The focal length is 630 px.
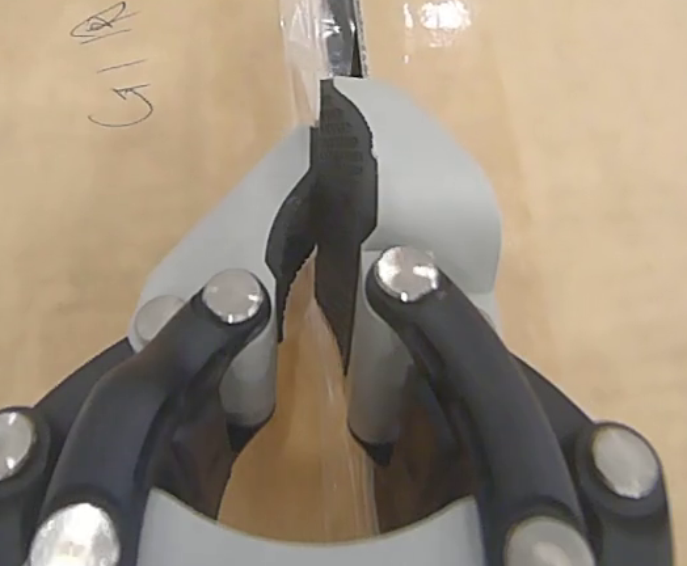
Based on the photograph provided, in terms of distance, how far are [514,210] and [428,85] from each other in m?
0.039

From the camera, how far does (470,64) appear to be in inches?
6.31

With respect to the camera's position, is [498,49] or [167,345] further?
[498,49]

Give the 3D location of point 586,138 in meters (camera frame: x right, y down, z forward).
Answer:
(0.062, -0.037, 0.162)

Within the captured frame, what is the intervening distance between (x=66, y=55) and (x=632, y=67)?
0.504 ft

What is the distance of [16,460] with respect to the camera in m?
0.072

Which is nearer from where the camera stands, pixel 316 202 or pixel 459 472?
pixel 459 472

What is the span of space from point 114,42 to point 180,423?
118 mm

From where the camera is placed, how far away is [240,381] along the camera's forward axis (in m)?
0.086

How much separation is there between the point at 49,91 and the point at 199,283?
98 millimetres

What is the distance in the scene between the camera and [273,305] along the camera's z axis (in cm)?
8.7

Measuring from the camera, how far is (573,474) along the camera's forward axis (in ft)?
0.244

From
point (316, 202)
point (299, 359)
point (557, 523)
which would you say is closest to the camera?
point (557, 523)

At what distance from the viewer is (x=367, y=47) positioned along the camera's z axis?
0.157m

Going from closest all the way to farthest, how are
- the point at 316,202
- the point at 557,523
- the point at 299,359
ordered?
the point at 557,523 < the point at 316,202 < the point at 299,359

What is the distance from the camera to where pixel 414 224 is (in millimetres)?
91

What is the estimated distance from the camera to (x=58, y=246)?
0.494 ft

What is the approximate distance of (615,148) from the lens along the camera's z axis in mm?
162

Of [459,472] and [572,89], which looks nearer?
[459,472]

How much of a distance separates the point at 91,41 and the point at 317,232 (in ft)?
0.299

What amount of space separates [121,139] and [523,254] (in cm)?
10.4

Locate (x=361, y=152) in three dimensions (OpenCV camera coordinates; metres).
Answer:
(0.002, -0.020, 0.100)

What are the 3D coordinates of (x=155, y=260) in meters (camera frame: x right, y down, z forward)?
(-0.046, -0.005, 0.150)
